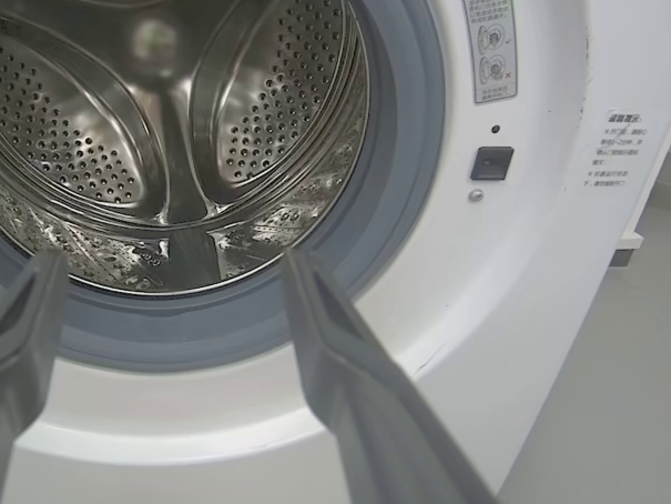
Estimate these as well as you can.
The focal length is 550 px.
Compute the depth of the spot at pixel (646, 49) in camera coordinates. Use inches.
13 inches
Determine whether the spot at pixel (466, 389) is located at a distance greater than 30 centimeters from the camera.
yes
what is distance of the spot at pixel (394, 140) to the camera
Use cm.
35 centimeters
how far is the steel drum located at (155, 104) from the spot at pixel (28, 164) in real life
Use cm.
19 centimeters
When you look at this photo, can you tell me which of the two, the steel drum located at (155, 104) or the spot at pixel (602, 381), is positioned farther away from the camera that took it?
the spot at pixel (602, 381)
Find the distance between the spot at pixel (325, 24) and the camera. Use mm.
690 millimeters
